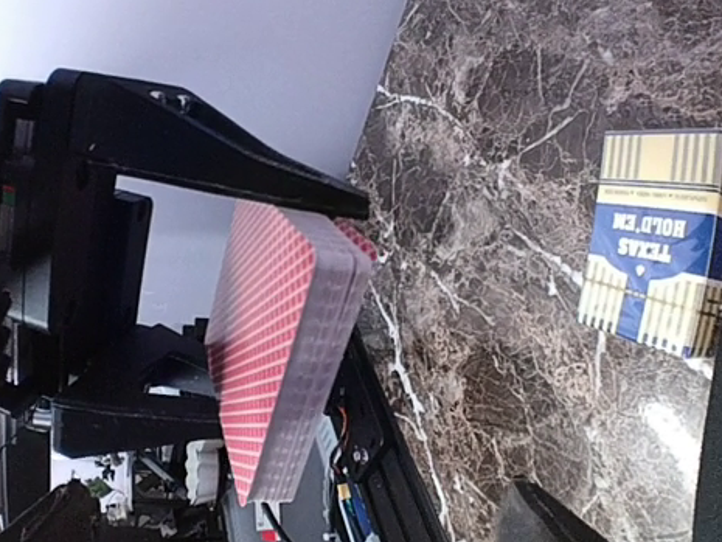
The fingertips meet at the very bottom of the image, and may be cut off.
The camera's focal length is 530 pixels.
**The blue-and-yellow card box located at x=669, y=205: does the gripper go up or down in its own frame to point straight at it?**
up

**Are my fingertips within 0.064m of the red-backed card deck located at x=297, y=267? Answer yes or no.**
yes

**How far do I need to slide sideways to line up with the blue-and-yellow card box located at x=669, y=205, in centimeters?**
right: 15.1cm

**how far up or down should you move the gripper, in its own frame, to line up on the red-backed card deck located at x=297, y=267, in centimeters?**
up: 3.9cm

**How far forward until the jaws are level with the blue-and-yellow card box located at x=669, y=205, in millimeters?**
~107mm

